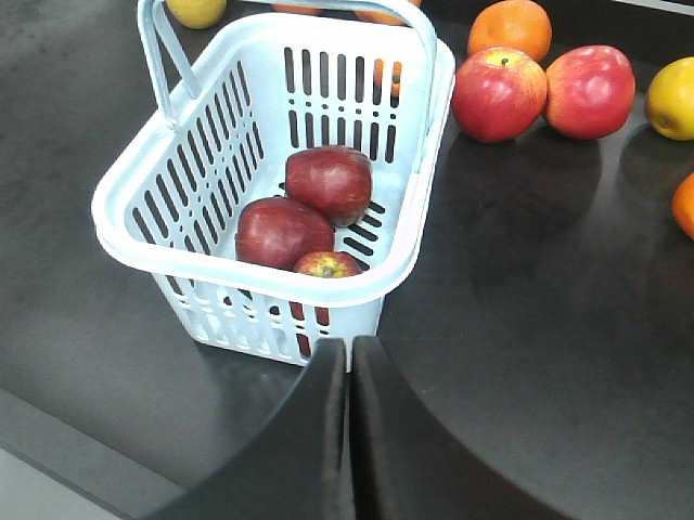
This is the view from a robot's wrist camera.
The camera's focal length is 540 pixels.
So how far away from us is the basket at 195,164 in this picture? Round it. Spell it out.
forty-one centimetres
Distance, the spot at 604,166 to the basket at 195,164? Round it. Spell it out.
forty-one centimetres
quick q: the spot at 350,79 under 90 centimetres from the cam? (yes/no)
yes
Which is at a greater distance from the camera, the spot at 164,238 or the spot at 0,39?
the spot at 0,39
Please give distance of the spot at 0,39 from the spot at 219,204. Round it. Spell it out.
fifty-one centimetres
camera to the spot at 219,204 distance pls
Round it. Spell it out.
forty-six centimetres
